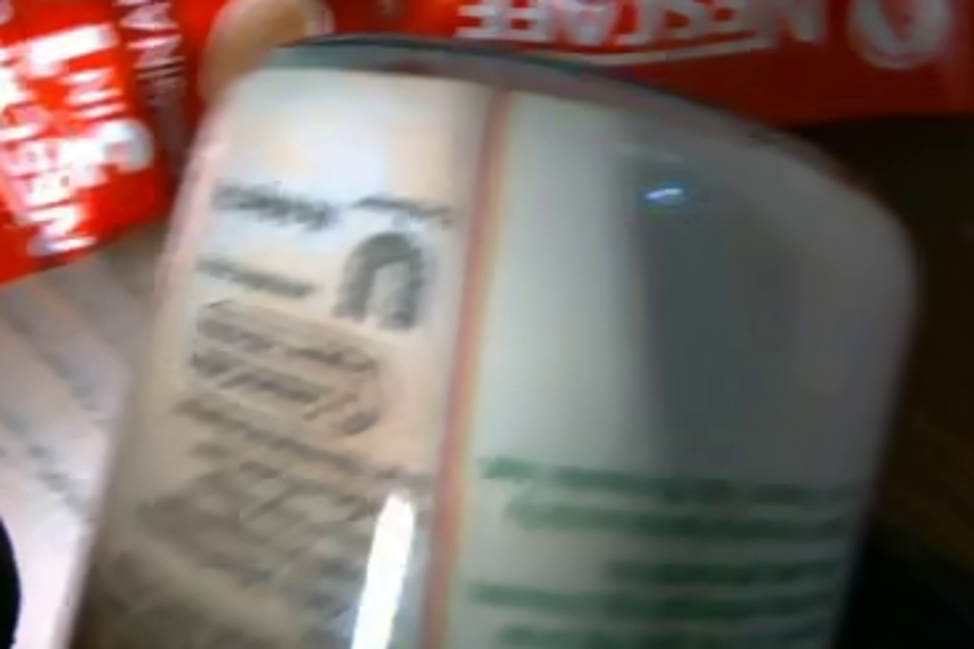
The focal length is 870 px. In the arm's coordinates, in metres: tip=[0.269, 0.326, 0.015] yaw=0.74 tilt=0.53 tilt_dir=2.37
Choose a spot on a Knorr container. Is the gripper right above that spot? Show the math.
Knorr container: at (501, 437)
Going straight down, the gripper lands at: (400, 589)
Error right in the image ≈ 0.008 m
Error up in the image ≈ 0.021 m
Image right, in the arm's axes = (cos(yaw), sin(yaw)) = (cos(0.74), sin(0.74)) = (0.738, 0.674)
Image up, in the arm's axes = (-sin(yaw), cos(yaw)) = (-0.674, 0.738)
Move = error right * image right + error up * image up = 0.008 * (0.738, 0.674) + 0.021 * (-0.674, 0.738) = (-0.008, 0.021) m
New position = tip + move = (0.269, 0.326) + (-0.008, 0.021) = (0.261, 0.347) m
Length of the move = sqrt((-0.008)^2 + 0.021^2) = 0.022 m
Lined up (within 0.02 m)? 0.022 >= 0.02, so no
